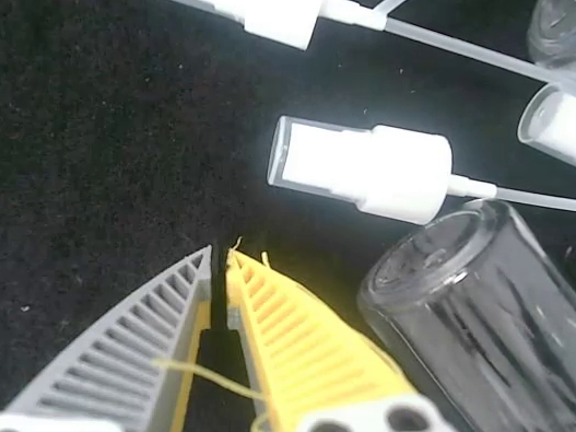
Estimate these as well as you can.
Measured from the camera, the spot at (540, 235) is 14.3 cm away.
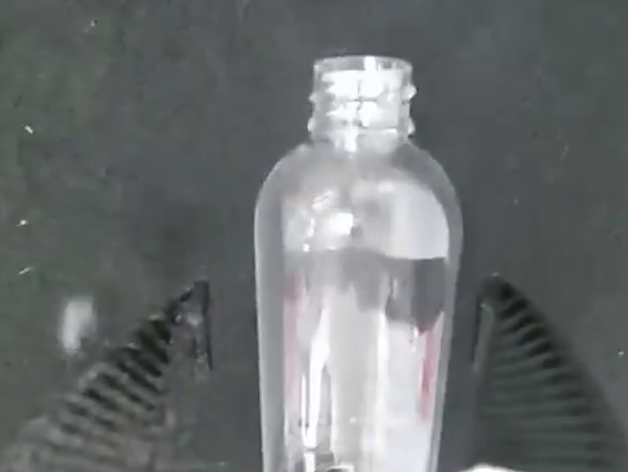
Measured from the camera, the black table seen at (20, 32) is 12.3 cm away.
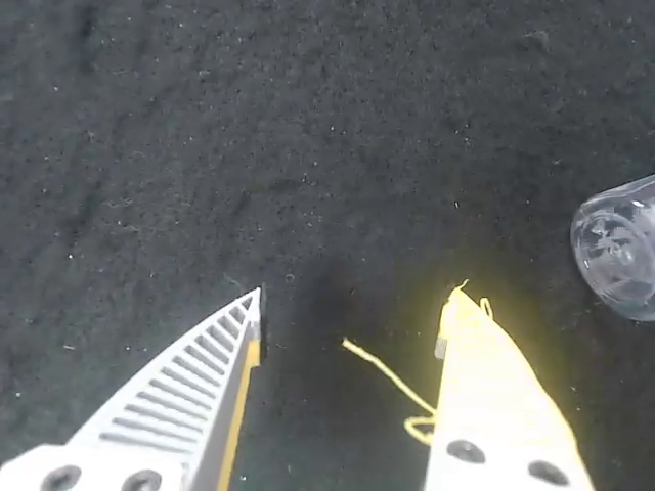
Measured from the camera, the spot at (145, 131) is 15.2 cm away.
